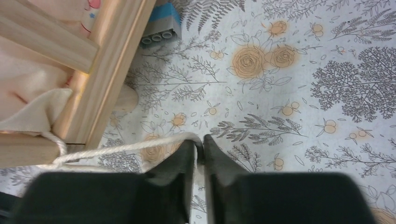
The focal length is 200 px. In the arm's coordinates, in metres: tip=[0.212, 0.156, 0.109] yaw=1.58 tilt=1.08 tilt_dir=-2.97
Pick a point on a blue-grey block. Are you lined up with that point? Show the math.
Blue-grey block: at (161, 25)
Spot straight below the gripper: (225, 143)
Gap right in the image ≈ -0.075 m
Gap up in the image ≈ 0.156 m
Image right, in the arm's axes = (cos(yaw), sin(yaw)) = (cos(1.58), sin(1.58)) = (-0.009, 1.000)
Image up, in the arm's axes = (-sin(yaw), cos(yaw)) = (-1.000, -0.009)
Move = gap right * image right + gap up * image up = -0.075 * (-0.009, 1.000) + 0.156 * (-1.000, -0.009) = (-0.155, -0.076) m
Target = tip + move = (0.212, 0.156) + (-0.155, -0.076) = (0.057, 0.080) m
Length of the move = sqrt((-0.155)^2 + (-0.076)^2) = 0.173 m
Lined up (within 0.02 m)? 0.173 >= 0.02, so no
